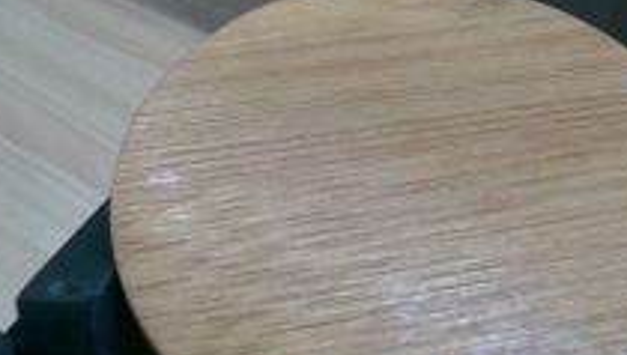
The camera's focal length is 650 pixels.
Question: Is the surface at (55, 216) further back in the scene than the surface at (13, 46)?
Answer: No.

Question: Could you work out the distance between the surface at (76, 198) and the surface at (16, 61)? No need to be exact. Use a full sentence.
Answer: The real-world distance between the surface at (76, 198) and the surface at (16, 61) is approximately 9 cm.

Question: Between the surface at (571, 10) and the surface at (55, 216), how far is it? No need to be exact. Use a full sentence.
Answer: The surface at (55, 216) and the surface at (571, 10) are 19 cm apart.

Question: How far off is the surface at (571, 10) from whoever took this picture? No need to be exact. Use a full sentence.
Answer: The surface at (571, 10) lies at roughly 22 cm from the camera.

